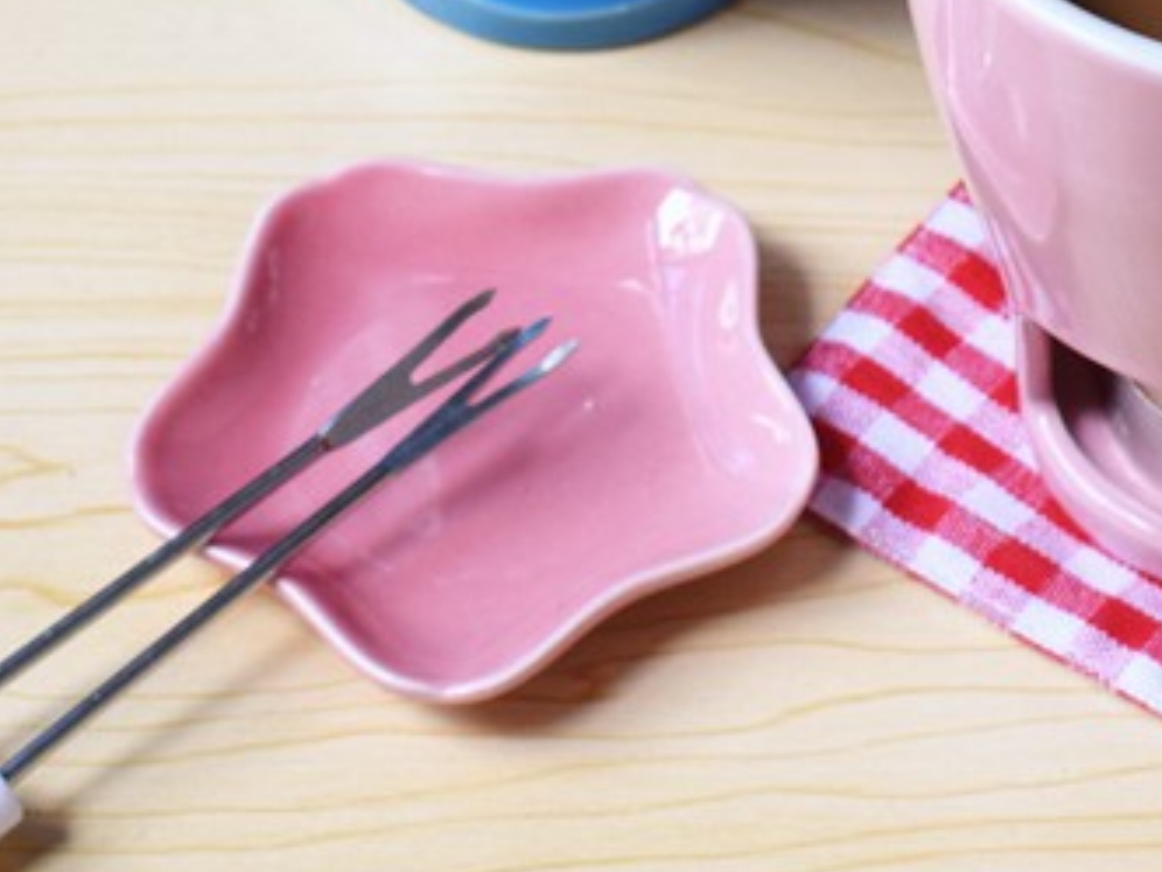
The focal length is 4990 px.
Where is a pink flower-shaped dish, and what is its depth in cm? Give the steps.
Pixel: (519, 474)
Edges: (134, 446), (785, 383)
Span in the image = sqrt((785 - 134)^2 + (446 - 383)^2) = 654 px
Physical span: about 8.4 cm
Depth = focal length * physical span / span in the image = 4990 * 8.4 / 654 = 64.1 cm
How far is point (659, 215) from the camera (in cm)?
66.4
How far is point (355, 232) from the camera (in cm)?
66.1
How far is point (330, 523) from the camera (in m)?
0.622
